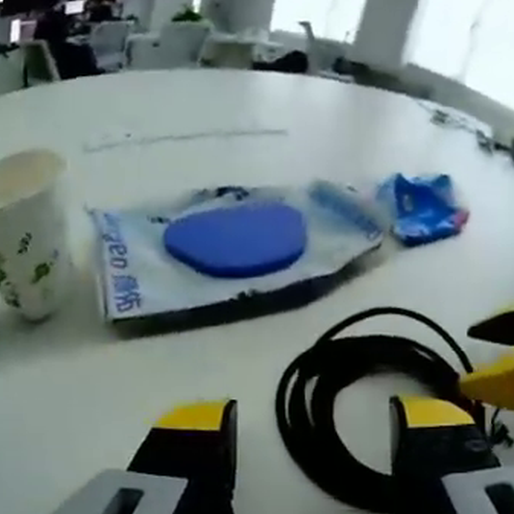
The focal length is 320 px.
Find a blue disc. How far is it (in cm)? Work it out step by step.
Position in the image: (235, 240)
Opposite edges: (165, 247), (307, 233)
Size in pixels = sqrt((307 - 165)^2 + (247 - 233)^2) = 143 px
Physical size ≈ 10.2 cm
Depth = focal length * physical size / size in pixels = 320 * 10.2 / 143 = 22.8 cm
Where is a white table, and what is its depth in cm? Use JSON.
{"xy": [243, 116], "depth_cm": 47.5}
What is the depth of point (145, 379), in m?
0.139
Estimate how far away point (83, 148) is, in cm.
30.6
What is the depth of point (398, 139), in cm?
58.2
